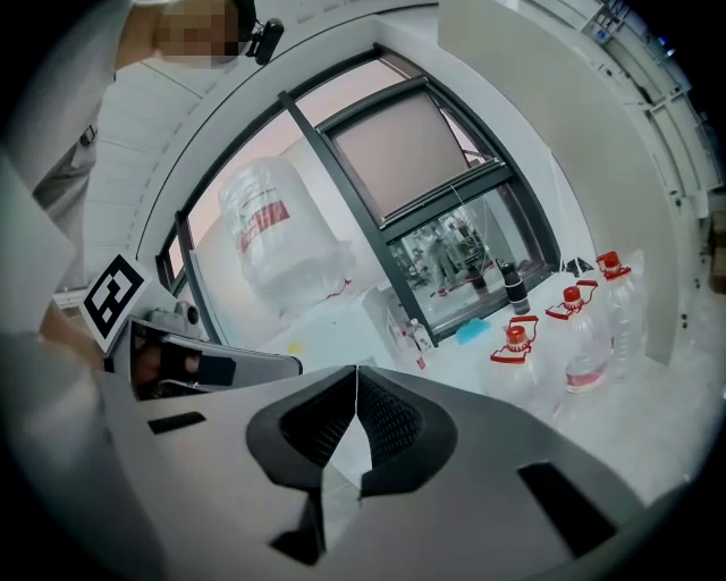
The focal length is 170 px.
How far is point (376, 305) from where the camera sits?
1.227 ft

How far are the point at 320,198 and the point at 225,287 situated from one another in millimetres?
1119

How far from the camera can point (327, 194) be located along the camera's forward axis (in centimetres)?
97.0

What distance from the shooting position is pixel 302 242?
369mm

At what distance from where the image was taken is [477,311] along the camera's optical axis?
2.735 feet

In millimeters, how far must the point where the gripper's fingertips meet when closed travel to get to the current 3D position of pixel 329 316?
196

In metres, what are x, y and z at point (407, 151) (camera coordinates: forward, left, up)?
(0.886, -0.295, 0.833)

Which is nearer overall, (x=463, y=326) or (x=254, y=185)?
(x=254, y=185)

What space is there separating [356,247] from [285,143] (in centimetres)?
100.0

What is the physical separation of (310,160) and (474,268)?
130.7 centimetres

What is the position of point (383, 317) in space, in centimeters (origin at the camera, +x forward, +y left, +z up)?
(38.9, -5.4, -7.6)

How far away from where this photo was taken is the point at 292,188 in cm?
38.6

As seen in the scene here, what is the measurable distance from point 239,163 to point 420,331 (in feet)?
6.130

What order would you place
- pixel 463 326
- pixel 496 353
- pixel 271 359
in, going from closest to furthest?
pixel 271 359
pixel 496 353
pixel 463 326

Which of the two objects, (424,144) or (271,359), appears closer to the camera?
(271,359)

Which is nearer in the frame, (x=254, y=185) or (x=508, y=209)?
(x=254, y=185)

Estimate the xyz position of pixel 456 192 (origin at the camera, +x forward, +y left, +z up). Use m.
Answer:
(0.763, -0.505, 0.486)

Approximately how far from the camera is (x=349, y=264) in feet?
1.424

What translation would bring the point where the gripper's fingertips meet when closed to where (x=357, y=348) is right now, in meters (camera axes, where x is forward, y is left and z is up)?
(0.183, -0.002, -0.061)

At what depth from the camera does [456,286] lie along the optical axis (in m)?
1.042

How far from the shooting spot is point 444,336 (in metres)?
0.869

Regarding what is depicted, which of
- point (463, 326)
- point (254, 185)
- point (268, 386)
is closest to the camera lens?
point (268, 386)

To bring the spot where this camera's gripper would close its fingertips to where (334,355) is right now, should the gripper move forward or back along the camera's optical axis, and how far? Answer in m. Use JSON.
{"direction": "forward", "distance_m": 0.191}

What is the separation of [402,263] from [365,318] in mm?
855

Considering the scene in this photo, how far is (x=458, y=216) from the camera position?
964 millimetres

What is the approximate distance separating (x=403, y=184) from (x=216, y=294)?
177.8 cm

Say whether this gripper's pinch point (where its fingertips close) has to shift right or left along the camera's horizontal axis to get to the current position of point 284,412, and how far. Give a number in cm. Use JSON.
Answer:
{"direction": "left", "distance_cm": 2.1}
